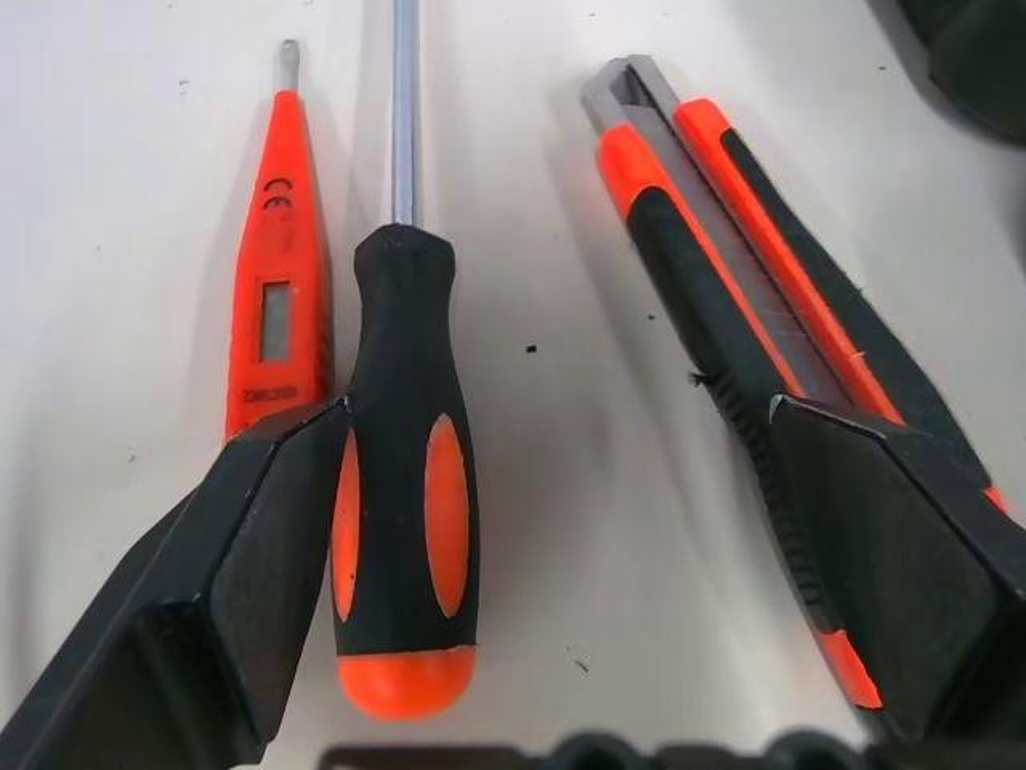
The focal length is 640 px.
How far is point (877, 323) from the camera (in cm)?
11.0
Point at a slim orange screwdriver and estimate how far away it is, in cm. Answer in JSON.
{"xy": [404, 533], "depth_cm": 9.2}
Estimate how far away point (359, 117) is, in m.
0.137
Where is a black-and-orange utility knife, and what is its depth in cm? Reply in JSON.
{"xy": [903, 549], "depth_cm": 6.9}
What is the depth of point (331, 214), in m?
0.128
